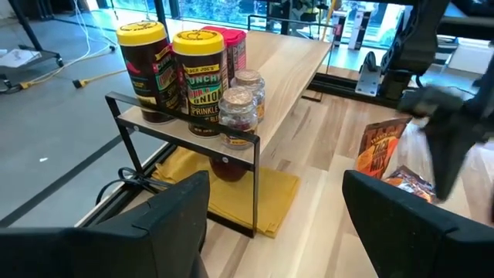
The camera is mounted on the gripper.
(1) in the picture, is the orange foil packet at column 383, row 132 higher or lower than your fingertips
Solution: higher
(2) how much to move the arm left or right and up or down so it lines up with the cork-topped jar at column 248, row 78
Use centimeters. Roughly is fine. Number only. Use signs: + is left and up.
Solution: [1, 3]
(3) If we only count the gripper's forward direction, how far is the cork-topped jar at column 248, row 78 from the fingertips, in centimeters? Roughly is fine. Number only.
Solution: 19
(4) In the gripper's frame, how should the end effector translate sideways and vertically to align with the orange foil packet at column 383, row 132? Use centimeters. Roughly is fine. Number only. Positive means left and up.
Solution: [-18, -6]
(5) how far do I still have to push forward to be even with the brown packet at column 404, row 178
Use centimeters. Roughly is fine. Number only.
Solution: 28
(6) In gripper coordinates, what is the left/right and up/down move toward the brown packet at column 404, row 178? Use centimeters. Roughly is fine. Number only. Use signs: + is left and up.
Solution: [-25, -15]
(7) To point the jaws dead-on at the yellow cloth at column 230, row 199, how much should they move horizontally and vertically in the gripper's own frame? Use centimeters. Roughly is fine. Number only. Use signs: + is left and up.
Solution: [4, -16]
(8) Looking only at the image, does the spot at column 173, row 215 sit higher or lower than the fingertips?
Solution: lower
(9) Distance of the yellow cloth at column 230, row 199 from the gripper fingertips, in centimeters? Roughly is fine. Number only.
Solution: 30
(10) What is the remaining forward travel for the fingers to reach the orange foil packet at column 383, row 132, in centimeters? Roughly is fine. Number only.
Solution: 25
